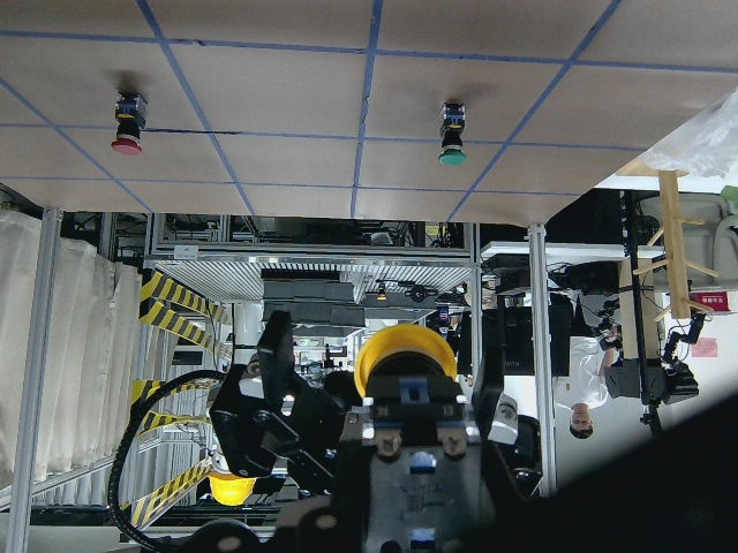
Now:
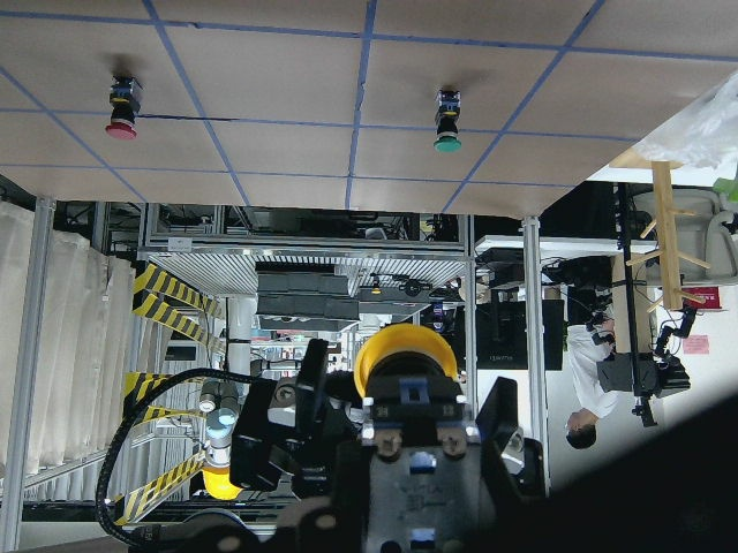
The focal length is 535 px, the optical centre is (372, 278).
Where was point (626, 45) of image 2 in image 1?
[632, 58]
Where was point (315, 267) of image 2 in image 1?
[321, 274]
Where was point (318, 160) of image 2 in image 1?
[323, 171]
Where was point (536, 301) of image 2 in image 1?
[543, 306]
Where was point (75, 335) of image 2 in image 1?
[82, 342]
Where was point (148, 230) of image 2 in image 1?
[154, 239]
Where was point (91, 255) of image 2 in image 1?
[98, 262]
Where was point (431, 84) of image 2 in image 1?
[436, 98]
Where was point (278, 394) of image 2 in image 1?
moved
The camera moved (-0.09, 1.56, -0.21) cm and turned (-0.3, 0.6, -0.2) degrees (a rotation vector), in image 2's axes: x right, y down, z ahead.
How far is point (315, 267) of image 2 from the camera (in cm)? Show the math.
Match in image 1: (321, 274)
Lens distortion: small
Without the rotation = (321, 274) rotated by (0.3, -0.6, 0.2) degrees = (315, 271)
Disparity in y = 271 - 267 = 4 px, too small to triangulate
Depth by eye ≈ 212.9 cm
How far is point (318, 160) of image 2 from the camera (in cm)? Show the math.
Match in image 1: (323, 171)
Lens distortion: small
Without the rotation = (323, 171) rotated by (0.3, -0.6, 0.2) degrees = (318, 168)
Disparity in y = 168 - 160 = 8 px, too small to triangulate
Depth by eye ≈ 101.1 cm
